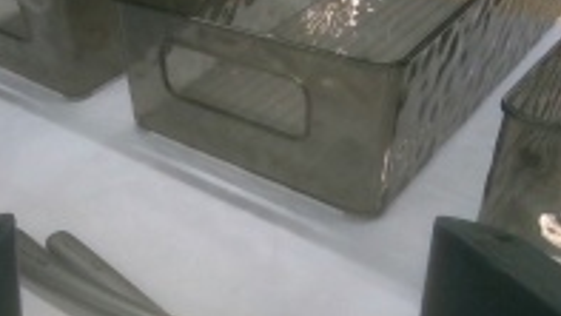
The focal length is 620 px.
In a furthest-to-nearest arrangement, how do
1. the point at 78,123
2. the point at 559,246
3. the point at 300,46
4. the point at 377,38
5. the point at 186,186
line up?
the point at 377,38 > the point at 78,123 > the point at 186,186 > the point at 300,46 > the point at 559,246

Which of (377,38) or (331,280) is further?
(377,38)

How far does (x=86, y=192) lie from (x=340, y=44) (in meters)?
0.201

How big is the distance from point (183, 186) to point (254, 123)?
0.162ft

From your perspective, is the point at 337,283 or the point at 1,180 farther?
the point at 1,180

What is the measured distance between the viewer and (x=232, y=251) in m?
0.269

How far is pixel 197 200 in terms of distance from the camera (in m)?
0.296

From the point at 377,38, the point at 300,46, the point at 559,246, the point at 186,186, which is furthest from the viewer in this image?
the point at 377,38

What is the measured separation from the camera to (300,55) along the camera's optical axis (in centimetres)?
25.5

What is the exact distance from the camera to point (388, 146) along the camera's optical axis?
26.4 cm

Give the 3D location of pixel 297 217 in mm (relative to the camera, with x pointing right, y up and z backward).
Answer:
(7, -27, -287)

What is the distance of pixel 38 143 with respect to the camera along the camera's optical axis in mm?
335

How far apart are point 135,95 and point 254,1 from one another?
4.71 inches

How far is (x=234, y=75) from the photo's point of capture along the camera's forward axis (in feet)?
0.932

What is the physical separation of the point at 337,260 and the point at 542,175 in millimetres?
85

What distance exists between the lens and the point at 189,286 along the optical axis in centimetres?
25.2

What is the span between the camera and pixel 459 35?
0.284 m

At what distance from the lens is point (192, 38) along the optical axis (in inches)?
11.18

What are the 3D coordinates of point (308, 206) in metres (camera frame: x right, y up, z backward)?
(0.012, -0.023, -0.294)

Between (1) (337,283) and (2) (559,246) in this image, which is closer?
(2) (559,246)

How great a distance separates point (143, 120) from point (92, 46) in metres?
0.065

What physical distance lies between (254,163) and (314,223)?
43 millimetres

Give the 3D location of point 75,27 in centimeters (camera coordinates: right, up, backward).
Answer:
(-11.8, 7.6, -35.0)
